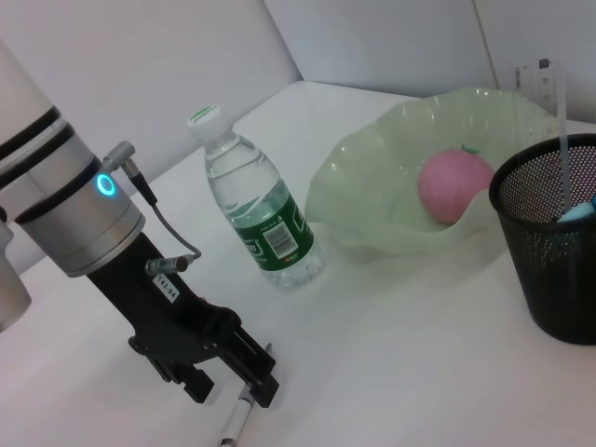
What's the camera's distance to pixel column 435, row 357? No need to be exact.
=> 39cm.
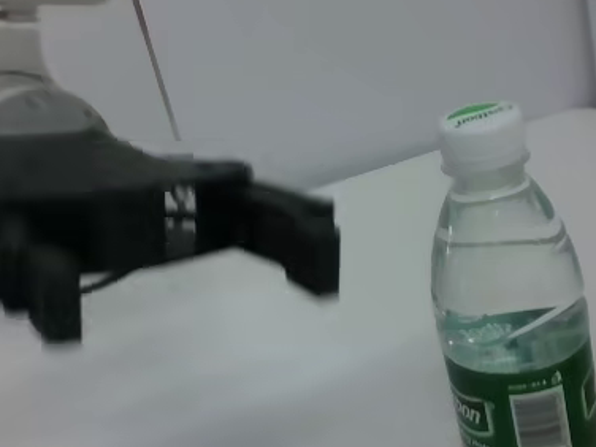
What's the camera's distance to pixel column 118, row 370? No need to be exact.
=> 61cm.
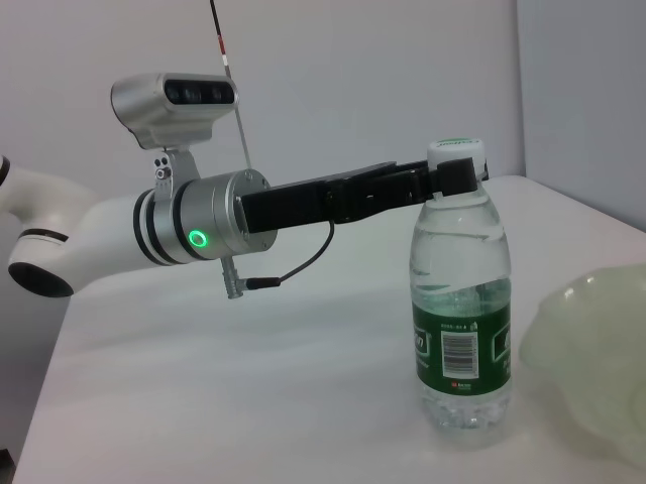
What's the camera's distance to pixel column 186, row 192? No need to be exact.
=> 41cm.
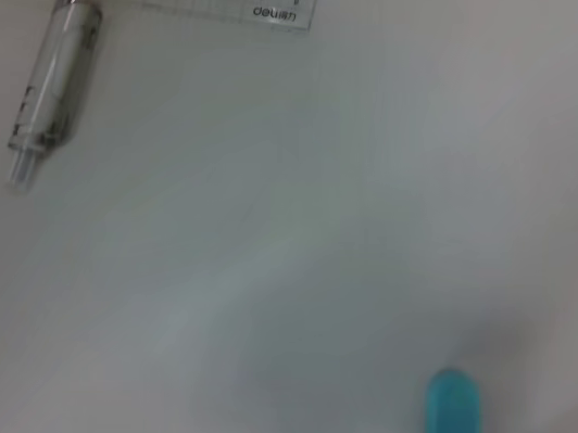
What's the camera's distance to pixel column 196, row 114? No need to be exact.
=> 20cm.
